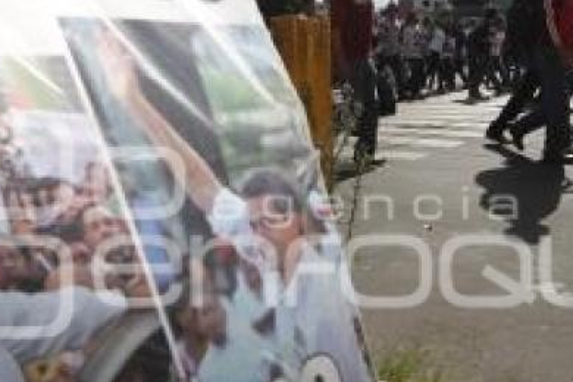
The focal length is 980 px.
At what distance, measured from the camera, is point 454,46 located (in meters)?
19.2

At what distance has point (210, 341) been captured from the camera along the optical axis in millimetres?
1548

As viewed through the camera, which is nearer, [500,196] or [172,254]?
[172,254]

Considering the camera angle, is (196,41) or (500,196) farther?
(500,196)

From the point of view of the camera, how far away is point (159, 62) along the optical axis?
66.5 inches

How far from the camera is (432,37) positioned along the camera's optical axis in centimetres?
1859

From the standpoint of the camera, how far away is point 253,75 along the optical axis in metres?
1.94

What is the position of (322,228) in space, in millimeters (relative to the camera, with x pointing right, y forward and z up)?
(71, 1968, -75)

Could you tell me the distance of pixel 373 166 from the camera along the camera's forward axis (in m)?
8.40

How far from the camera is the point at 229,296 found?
1.63m

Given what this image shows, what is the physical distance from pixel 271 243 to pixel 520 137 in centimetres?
735

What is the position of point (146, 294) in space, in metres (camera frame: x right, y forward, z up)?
(-0.21, 1.45, -0.15)

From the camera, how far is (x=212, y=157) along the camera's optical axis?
67.6 inches

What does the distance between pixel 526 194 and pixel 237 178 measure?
5381 millimetres

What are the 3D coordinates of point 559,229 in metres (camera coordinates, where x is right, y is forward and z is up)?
(1.60, 5.83, -0.23)

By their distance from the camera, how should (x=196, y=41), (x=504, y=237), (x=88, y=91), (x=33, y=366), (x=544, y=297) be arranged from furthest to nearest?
(x=504, y=237) > (x=544, y=297) > (x=196, y=41) > (x=88, y=91) > (x=33, y=366)

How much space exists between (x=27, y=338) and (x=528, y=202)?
5.71 m

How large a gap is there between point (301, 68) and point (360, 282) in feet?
7.16

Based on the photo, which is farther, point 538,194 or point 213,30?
point 538,194

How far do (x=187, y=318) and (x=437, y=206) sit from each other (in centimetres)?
525

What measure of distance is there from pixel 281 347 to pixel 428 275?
3.38m

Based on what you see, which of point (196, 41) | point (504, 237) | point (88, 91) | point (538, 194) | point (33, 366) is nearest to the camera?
point (33, 366)

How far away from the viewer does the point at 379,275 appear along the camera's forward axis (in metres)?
5.03
